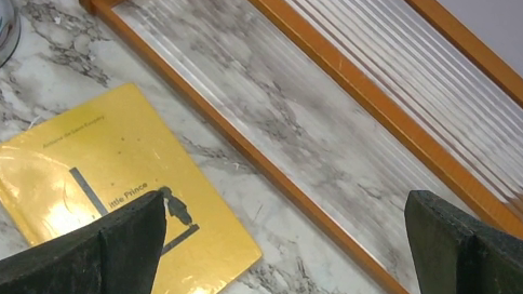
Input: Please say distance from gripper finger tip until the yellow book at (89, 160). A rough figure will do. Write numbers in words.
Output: twenty-nine centimetres
